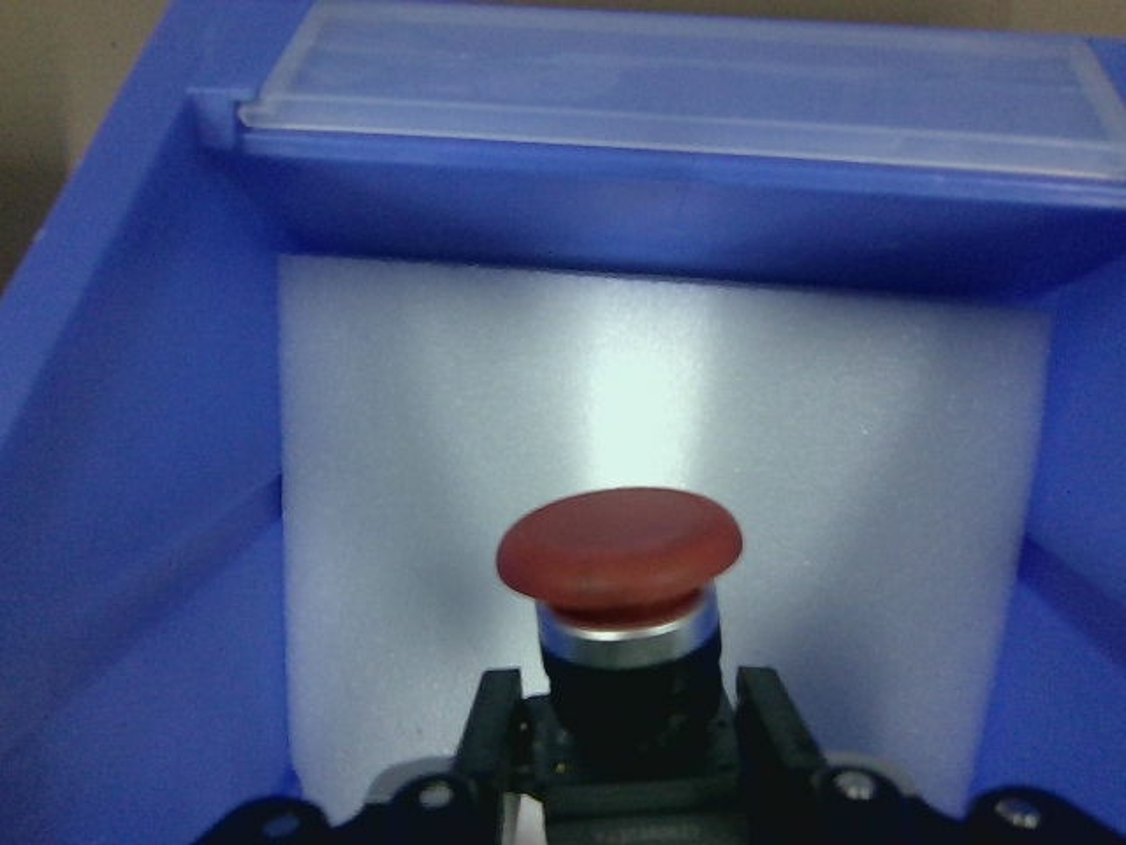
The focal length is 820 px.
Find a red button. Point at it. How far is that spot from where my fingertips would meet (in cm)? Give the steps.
Where the fingertips would meet: pixel (626, 717), depth ≈ 16.0 cm
Red button: pixel (623, 555), depth ≈ 13.2 cm
Ahead = object depth - fingertip depth = 13.2 - 16.0 = -2.8 cm
Right of the fingertips ≈ -0.3 cm
Down from the fingertips ≈ -3.6 cm
Straight-line distance = sqrt(ahead^2 + right^2 + down^2) = sqrt((-2.8)^2 + (-0.3)^2 + (-3.6)^2) = 4.6 cm
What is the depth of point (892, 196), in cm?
14.7
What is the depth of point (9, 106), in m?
0.213
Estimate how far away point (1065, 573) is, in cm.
17.4
